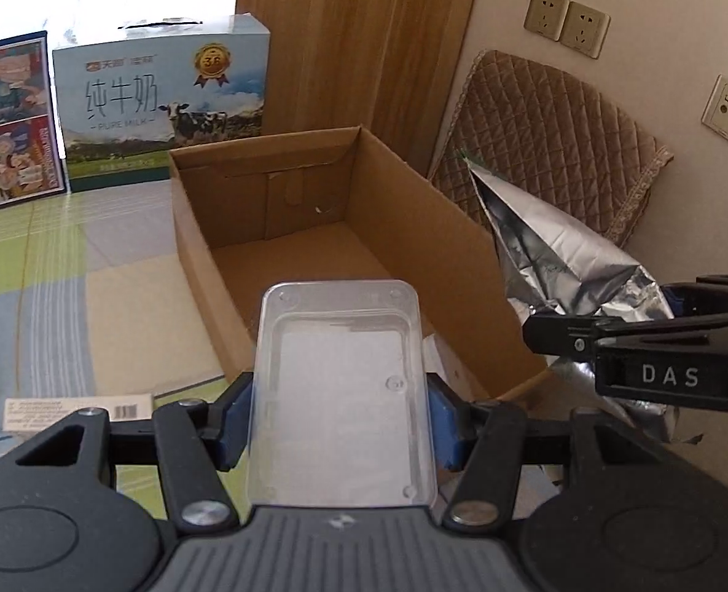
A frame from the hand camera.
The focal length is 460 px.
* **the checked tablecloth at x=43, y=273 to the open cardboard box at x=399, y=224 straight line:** 388mm
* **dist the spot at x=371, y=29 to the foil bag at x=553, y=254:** 694mm
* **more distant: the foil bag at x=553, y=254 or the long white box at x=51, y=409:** the long white box
